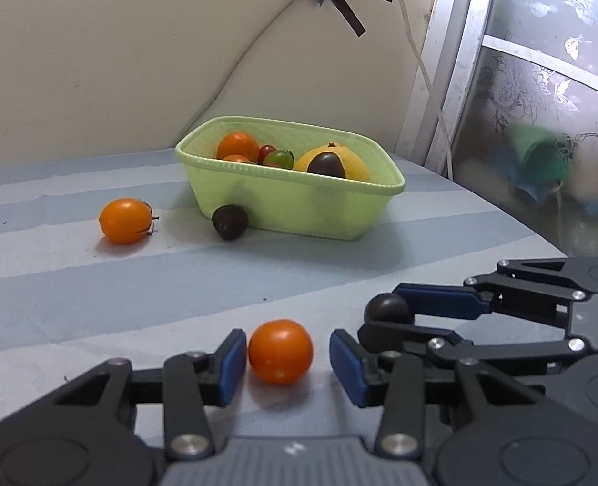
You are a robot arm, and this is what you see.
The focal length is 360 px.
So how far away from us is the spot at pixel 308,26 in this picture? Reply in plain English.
It's about 43.9 centimetres away.

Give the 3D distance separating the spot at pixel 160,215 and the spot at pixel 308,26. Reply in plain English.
It's about 35.9 centimetres.

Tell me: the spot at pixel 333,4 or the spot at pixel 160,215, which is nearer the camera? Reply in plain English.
That's the spot at pixel 160,215.

